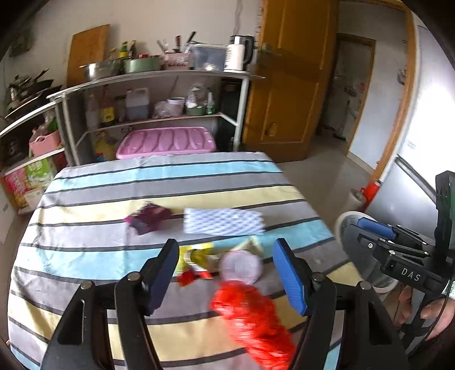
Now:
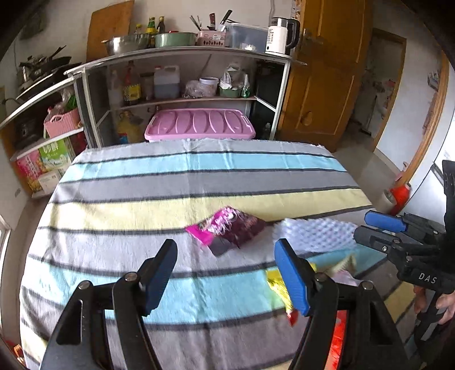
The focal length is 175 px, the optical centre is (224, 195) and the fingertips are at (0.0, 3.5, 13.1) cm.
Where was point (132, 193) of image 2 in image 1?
[95, 199]
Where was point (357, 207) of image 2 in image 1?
[281, 201]
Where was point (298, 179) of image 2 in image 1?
[222, 182]
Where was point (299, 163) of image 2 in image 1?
[229, 168]
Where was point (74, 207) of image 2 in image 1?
[56, 209]
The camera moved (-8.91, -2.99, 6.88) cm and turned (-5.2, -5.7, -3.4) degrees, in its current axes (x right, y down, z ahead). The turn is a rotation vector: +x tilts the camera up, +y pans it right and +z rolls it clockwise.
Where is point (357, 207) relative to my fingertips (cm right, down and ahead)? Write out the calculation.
Same point in image 1: (281, 201)
Lens distortion: too large to triangulate
Depth ≈ 23.8 cm
Right of the camera ≈ 22.7 cm
Down from the camera ≈ 2.1 cm
From the fingertips = (right, down, depth) - fingertips = (22.7, 2.1, 23.8) - (0.0, 3.5, 13.1) = (22.7, -1.4, 10.7) cm
If I closed now, would that point be between the fingertips? no
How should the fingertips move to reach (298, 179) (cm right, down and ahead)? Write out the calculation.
Same point in image 1: (222, 182)
Lens distortion: too large to triangulate
Depth ≈ 27.1 cm
Right of the camera ≈ 12.1 cm
Down from the camera ≈ -2.6 cm
From the fingertips = (right, down, depth) - fingertips = (12.1, -2.6, 27.1) - (0.0, 3.5, 13.1) = (12.1, -6.1, 14.0) cm
If I closed now, would that point be between the fingertips? no
